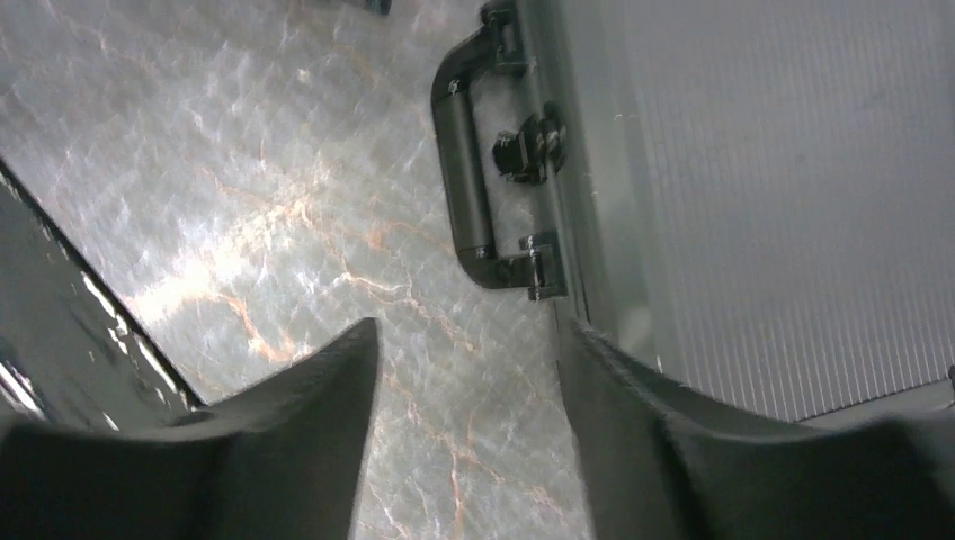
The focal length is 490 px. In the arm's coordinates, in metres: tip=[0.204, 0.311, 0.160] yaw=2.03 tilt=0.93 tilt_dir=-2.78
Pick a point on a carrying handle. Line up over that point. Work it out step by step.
Carrying handle: at (499, 272)
Where the gripper would land: (438, 308)
Gap right in the image ≈ 0.032 m
Gap up in the image ≈ 0.021 m
Image right, in the arm's axes = (cos(yaw), sin(yaw)) = (cos(2.03), sin(2.03)) = (-0.443, 0.896)
Image up, in the arm's axes = (-sin(yaw), cos(yaw)) = (-0.896, -0.443)
Move = gap right · image right + gap up · image up = 0.032 · (-0.443, 0.896) + 0.021 · (-0.896, -0.443) = (-0.033, 0.019) m
New position = tip + move = (0.204, 0.311) + (-0.033, 0.019) = (0.171, 0.330) m
Distance to move = √((-0.033)² + 0.019²) = 0.038 m
Lined up before the move (within 0.02 m)? 0.038 ≥ 0.02, so no
